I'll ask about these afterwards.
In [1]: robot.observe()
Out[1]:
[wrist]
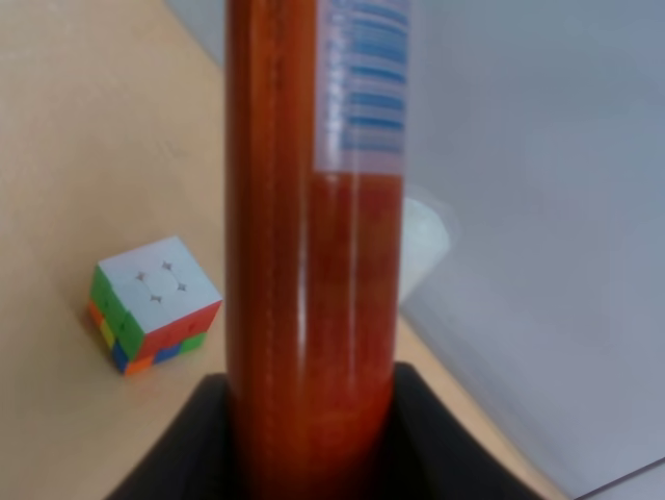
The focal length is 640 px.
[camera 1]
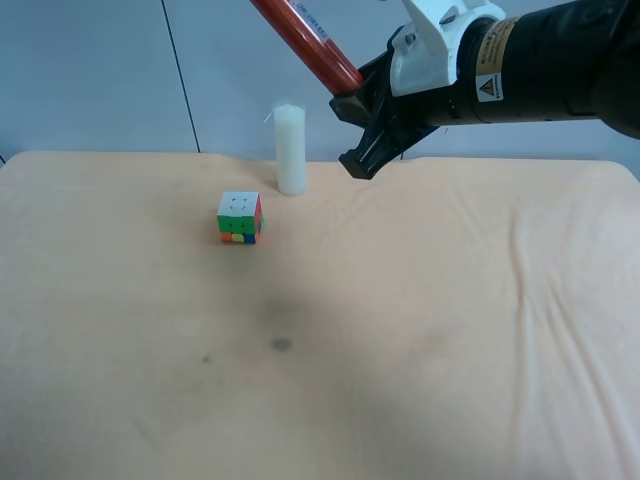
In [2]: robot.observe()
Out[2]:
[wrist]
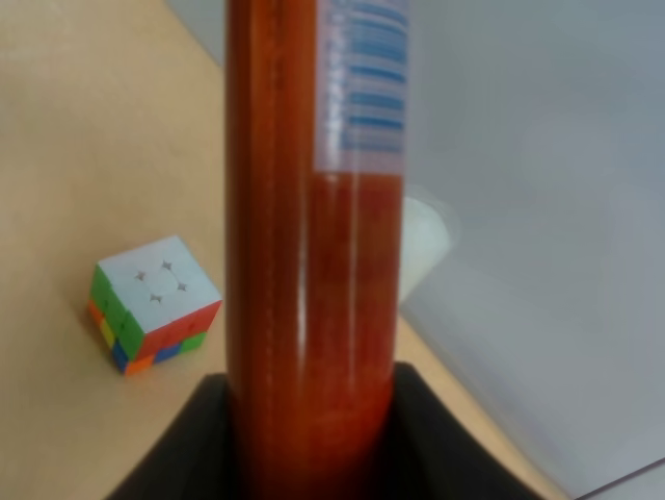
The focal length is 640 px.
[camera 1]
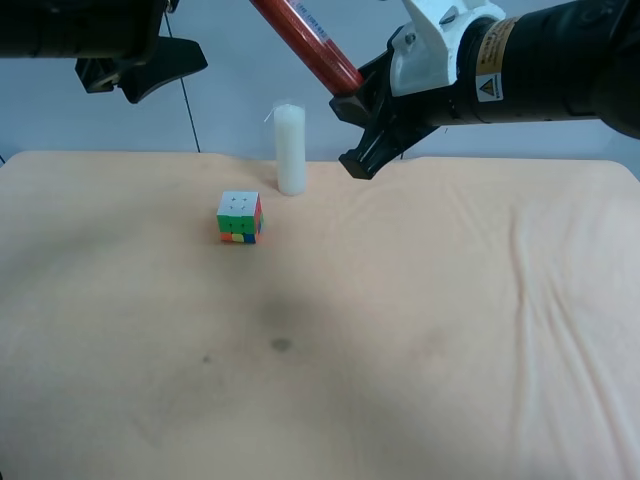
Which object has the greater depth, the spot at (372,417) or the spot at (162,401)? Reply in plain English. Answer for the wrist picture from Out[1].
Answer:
Measured from the camera, the farther of the spot at (372,417) and the spot at (162,401) is the spot at (162,401).
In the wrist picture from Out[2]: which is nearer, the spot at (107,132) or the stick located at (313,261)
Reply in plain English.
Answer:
Measured from the camera, the closer of the spot at (107,132) and the stick located at (313,261) is the stick located at (313,261).
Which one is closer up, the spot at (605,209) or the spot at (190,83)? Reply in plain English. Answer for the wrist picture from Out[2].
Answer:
Comparing the spot at (605,209) and the spot at (190,83), the smaller distance from the camera belongs to the spot at (605,209).
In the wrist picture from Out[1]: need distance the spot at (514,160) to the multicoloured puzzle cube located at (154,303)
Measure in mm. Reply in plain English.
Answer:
The multicoloured puzzle cube located at (154,303) lies at a distance from the spot at (514,160) of about 259 millimeters.
